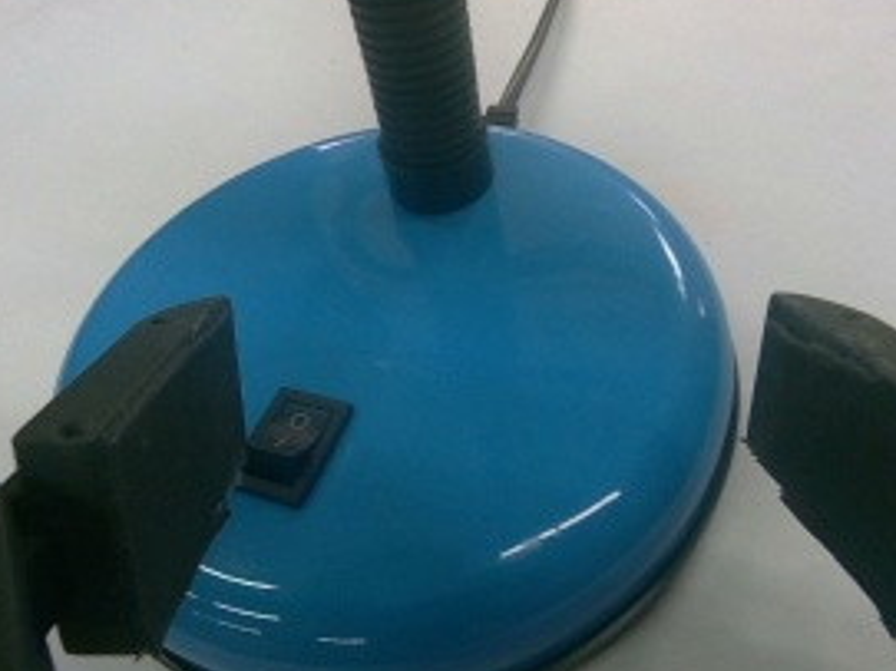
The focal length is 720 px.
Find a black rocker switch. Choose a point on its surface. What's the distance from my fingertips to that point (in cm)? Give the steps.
Where the fingertips would meet: at (501, 401), depth ≈ 11.2 cm
Black rocker switch: at (299, 431), depth ≈ 12.6 cm
Forward = object depth - fingertip depth = 12.6 - 11.2 = 1.4 cm
Right of the fingertips ≈ -3.4 cm
Down from the fingertips ≈ 0.6 cm
Total distance = √(forward² + right² + down²) = √(1.4² + (-3.4)² + 0.6²) = 3.7 cm
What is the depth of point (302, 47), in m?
0.275
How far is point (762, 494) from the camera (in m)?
0.135
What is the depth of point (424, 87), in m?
0.142
